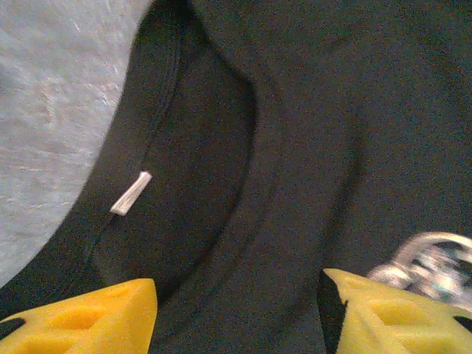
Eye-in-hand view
What is the depth gap between the gripper fingertips and the collar, along the approach direction only? A rough figure will do. Reply in plain English.
Answer:
Around 6 centimetres forward.
Up or down, in the image from the gripper's camera, to point the fingers at the collar? Reply in plain English.
Answer:
The answer is up.
What advance is still needed to bring the fingertips level with the white tag? A rough figure will do. Reply in plain English.
Answer:
5 centimetres from the fingertips.
